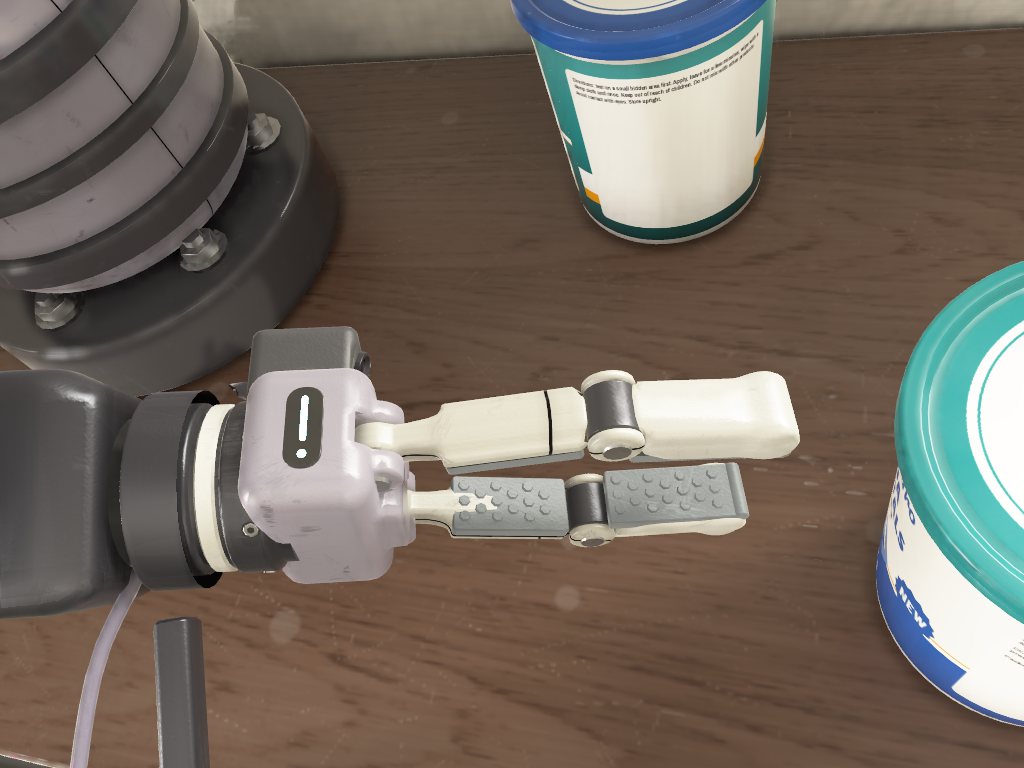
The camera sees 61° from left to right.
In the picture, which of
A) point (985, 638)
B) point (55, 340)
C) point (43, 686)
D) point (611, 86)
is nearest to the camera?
point (985, 638)

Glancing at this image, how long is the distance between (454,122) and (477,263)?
0.351 ft

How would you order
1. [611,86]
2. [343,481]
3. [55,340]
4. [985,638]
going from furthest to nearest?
[55,340], [611,86], [985,638], [343,481]

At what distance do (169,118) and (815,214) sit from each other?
0.297 meters

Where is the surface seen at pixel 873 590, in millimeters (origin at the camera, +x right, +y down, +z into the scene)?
(133, 76, 320)

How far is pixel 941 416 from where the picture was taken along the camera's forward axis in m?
0.216

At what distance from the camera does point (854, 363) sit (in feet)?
1.203

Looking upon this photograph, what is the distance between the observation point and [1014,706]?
26.3cm

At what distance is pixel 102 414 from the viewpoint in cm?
18.6

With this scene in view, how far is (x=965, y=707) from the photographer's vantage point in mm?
294

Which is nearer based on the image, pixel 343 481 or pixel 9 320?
pixel 343 481

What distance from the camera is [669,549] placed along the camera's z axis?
345 mm

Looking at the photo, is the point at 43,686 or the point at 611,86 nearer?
the point at 611,86

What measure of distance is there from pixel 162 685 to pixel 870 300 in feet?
1.047

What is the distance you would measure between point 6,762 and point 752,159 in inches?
52.79

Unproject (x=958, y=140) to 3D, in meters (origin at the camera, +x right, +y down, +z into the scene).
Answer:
(0.212, -0.116, 0.412)

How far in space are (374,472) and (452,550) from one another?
19.1 centimetres

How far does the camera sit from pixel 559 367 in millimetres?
400

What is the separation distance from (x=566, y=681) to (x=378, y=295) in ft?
0.712

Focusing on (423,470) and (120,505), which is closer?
(120,505)

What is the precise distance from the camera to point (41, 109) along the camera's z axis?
33.5 centimetres

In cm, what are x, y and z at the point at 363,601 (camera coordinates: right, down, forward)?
(-6.2, 9.1, 36.4)

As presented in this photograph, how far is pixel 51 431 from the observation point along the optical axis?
179 mm
